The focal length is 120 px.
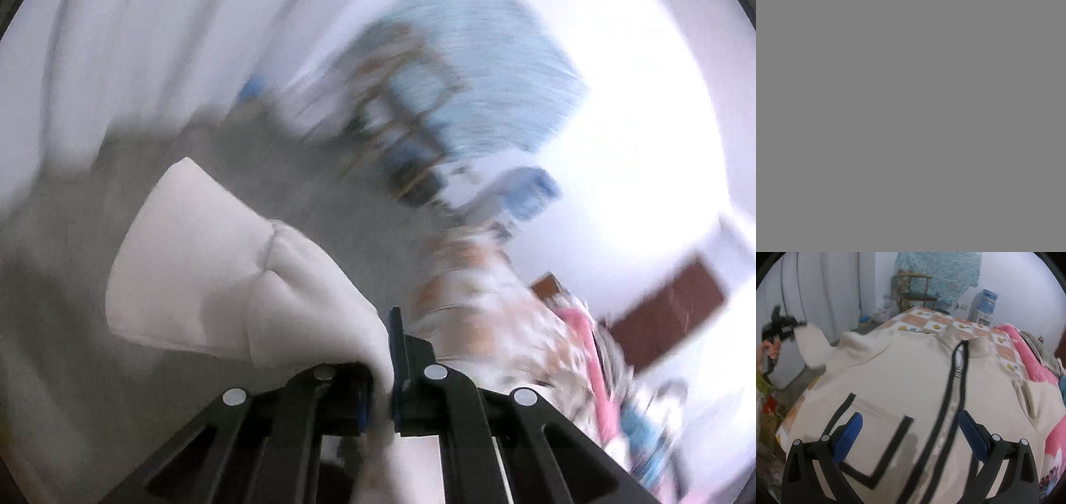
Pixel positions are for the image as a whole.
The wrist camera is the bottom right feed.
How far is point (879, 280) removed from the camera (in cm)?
122.0

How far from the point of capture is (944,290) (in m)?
1.428

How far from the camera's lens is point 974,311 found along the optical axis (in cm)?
146.7

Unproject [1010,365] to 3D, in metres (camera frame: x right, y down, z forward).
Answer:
(0.359, -0.054, 0.310)

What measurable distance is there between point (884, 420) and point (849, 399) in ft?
0.252

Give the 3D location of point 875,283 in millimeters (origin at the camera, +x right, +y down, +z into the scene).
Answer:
(-452, -1314, 1191)

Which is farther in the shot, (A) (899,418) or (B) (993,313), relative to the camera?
(B) (993,313)

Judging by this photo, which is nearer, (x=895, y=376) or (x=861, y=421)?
(x=861, y=421)

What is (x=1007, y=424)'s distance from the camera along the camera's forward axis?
167mm

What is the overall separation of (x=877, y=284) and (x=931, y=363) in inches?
66.87

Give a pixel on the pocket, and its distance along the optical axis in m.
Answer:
(872,426), 0.168 m

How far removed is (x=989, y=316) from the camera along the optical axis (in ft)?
4.273

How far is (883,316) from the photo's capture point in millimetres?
1419

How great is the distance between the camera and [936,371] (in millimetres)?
248

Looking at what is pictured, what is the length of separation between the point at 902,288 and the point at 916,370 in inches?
70.77

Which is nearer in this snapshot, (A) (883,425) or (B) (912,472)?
(B) (912,472)

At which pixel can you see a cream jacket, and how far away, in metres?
[901,372], 0.241 metres

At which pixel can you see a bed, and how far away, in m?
(930,320), 0.460 m

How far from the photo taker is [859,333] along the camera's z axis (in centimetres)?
129.2

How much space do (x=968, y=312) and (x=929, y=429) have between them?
2.077 m
